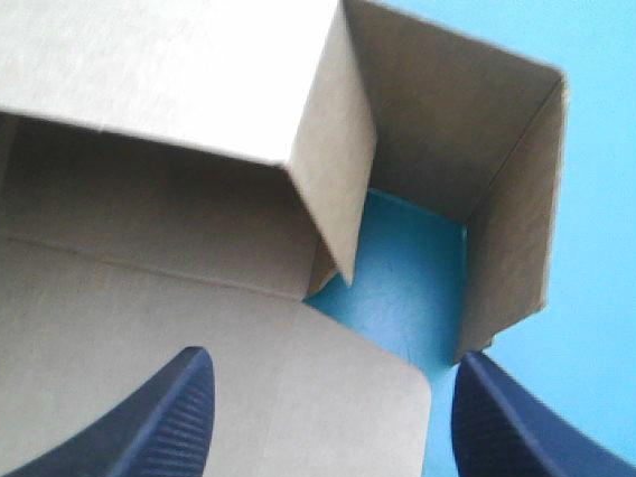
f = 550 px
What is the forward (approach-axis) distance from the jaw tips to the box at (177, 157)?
Around 12.4 inches to go.

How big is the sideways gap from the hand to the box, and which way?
Just about 4.5 inches left.

